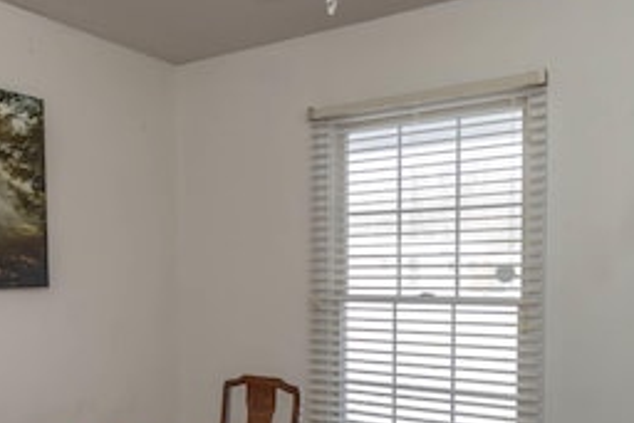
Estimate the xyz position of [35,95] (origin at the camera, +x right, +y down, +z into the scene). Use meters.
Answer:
(-1.20, -0.49, 2.95)

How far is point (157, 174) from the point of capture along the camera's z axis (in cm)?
360

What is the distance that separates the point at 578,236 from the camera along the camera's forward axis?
277cm

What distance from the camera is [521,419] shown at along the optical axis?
2.79m

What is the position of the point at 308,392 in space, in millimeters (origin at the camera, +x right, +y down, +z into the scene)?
(-48, 854, 3240)

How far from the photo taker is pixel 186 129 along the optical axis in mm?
3718

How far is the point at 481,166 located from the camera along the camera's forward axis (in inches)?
117

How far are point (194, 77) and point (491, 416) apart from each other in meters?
2.20

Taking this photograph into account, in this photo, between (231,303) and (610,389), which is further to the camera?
(231,303)

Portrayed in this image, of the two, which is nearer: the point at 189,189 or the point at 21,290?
the point at 21,290

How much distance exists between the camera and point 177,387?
3590 millimetres

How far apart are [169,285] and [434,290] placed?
1.39m

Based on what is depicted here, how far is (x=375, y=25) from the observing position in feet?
10.6

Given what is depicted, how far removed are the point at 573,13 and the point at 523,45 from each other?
0.19 metres

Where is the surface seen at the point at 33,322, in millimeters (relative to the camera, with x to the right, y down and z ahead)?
(-1211, 473, 2834)

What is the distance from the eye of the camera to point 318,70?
337cm

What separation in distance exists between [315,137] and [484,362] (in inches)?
49.3

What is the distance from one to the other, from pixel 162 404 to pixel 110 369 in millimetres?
421

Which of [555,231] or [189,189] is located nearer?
[555,231]

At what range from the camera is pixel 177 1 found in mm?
2903

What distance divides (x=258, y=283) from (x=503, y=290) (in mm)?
1151
